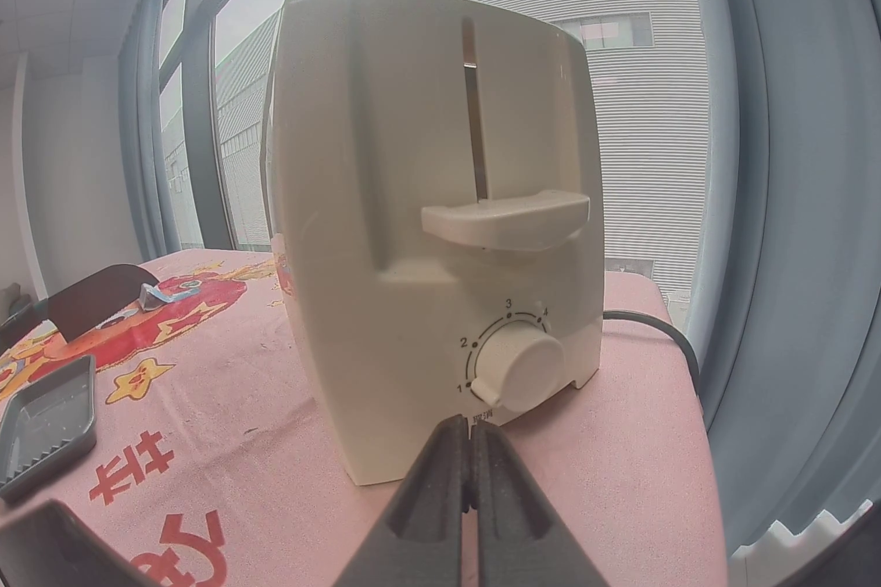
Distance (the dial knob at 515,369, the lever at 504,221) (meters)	0.048
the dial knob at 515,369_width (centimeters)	3.3
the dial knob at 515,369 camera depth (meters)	0.092
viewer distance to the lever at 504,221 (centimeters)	7.4
